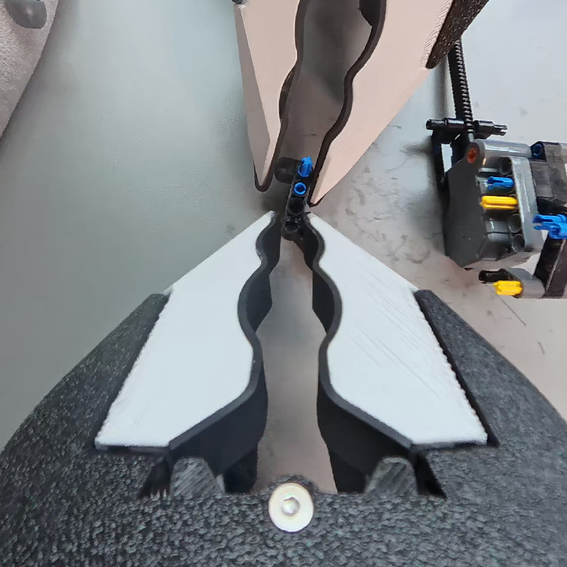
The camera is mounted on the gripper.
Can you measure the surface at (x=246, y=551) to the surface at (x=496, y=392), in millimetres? My estimate is 50 mm.
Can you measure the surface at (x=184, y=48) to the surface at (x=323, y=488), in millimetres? My estimate is 200 mm.
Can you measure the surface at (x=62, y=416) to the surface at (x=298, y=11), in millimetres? My estimate is 133 mm.
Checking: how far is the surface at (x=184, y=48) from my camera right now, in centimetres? 17.8 cm.
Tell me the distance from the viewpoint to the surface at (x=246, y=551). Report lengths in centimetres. The depth is 5.0 cm.
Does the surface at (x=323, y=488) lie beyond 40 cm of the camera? No.
